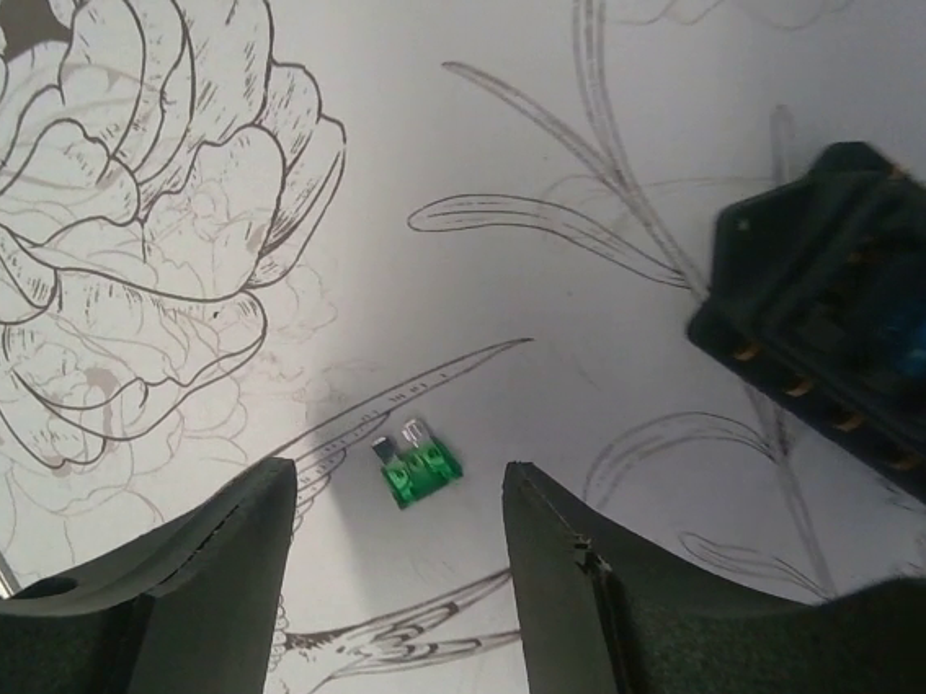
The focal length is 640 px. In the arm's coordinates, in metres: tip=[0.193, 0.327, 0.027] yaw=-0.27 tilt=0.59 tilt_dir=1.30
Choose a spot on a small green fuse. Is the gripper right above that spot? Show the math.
Small green fuse: pixel (415, 472)
Where the gripper would land: (386, 447)
Offset right in the image ≈ 0.007 m
Offset up in the image ≈ -0.006 m
Image right, in the arm's axes = (cos(yaw), sin(yaw)) = (cos(-0.27), sin(-0.27)) = (0.964, -0.267)
Image up, in the arm's axes = (-sin(yaw), cos(yaw)) = (0.267, 0.964)
Move = offset right × image right + offset up × image up = 0.007 × (0.964, -0.267) + (-0.006) × (0.267, 0.964) = (0.005, -0.008) m
New position = tip + move = (0.193, 0.327) + (0.005, -0.008) = (0.198, 0.319) m
Distance to move = √(0.005² + (-0.008)²) = 0.009 m
Lined up (within 0.02 m)? 0.009 < 0.02, so yes
